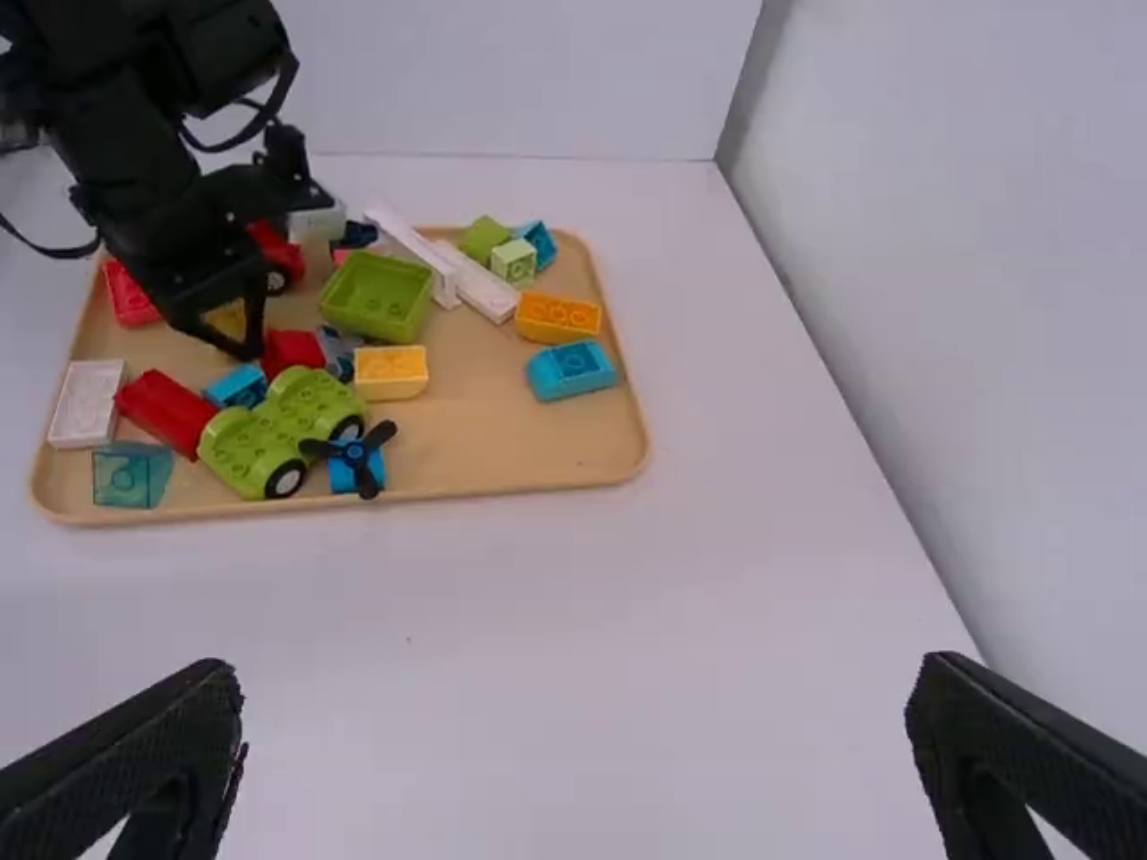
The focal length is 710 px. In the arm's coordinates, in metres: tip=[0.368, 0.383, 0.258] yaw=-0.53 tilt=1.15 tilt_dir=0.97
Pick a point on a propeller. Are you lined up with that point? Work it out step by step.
Propeller: at (355, 463)
Spot straight below the gripper: below the picture
Gap right in the picture: about -0.097 m
Gap up in the picture: about 0.226 m
Picture right, in the arm's axes = (cos(yaw), sin(yaw)) = (cos(-0.53), sin(-0.53)) = (0.863, -0.506)
Picture up, in the arm's axes = (-sin(yaw), cos(yaw)) = (0.506, 0.863)
Move = gap right * picture right + gap up * picture up = -0.097 * (0.863, -0.506) + 0.226 * (0.506, 0.863) = (0.031, 0.244) m
New position = tip + move = (0.368, 0.383) + (0.031, 0.244) = (0.399, 0.627) m
Distance to move = sqrt(0.031^2 + 0.244^2) = 0.246 m
Lined up (within 0.02 m)? 0.246 >= 0.02, so no
